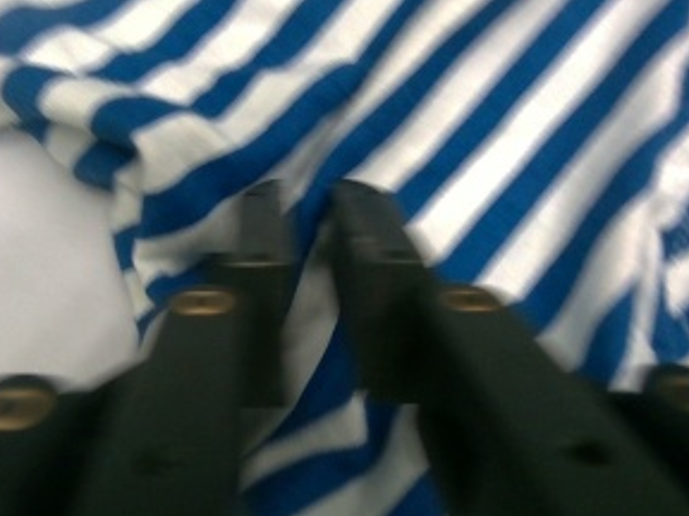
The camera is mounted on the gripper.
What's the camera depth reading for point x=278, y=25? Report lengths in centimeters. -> roughly 11.9 centimeters
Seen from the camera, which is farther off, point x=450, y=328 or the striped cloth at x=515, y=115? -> the striped cloth at x=515, y=115
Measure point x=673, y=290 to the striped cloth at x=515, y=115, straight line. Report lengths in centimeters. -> roughly 5.3 centimeters
